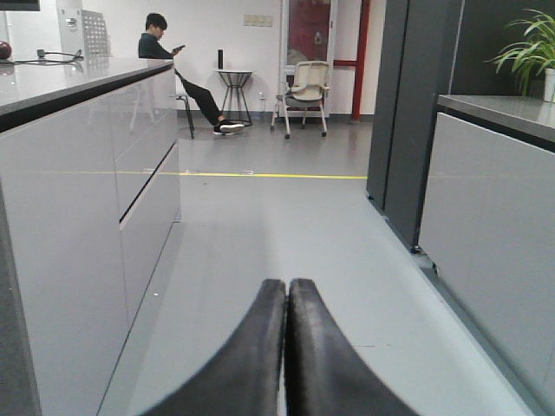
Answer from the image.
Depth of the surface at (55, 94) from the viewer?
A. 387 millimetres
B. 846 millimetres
B
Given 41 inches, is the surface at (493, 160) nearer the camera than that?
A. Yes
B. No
B
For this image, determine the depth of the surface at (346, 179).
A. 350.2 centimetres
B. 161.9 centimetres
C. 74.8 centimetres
A
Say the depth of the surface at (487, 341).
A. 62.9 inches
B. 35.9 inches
A
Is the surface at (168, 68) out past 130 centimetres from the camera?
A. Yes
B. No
A
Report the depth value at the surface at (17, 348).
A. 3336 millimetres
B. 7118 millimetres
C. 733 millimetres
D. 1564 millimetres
C
